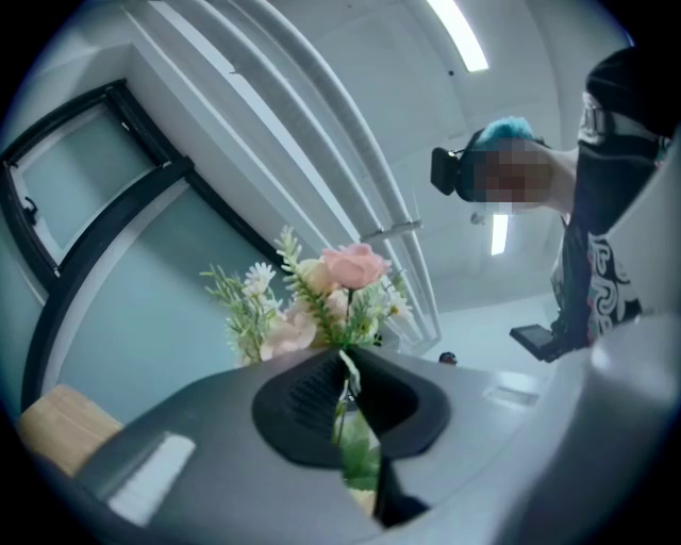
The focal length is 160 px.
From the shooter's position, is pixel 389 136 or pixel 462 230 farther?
pixel 462 230

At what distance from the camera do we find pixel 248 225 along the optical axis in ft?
3.15

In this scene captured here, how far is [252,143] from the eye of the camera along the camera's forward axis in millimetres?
724

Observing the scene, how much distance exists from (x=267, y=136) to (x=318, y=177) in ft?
1.25

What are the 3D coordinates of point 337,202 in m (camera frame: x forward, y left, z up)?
(0.950, 0.021, 0.407)

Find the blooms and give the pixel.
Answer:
[318, 298]

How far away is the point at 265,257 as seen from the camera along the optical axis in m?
1.10

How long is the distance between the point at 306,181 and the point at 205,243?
708 millimetres

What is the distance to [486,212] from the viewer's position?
170.8 centimetres

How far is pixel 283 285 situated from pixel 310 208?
60.1 centimetres

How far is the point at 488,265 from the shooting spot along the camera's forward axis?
2.31 meters

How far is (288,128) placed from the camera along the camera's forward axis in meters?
0.64

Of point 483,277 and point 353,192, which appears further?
point 483,277

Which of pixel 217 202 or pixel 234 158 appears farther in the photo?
pixel 217 202

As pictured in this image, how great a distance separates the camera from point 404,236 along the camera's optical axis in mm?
1050

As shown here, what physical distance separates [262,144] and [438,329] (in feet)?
9.48

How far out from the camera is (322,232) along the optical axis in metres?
1.18

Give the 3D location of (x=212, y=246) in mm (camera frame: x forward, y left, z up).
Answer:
(802, 763, 132)
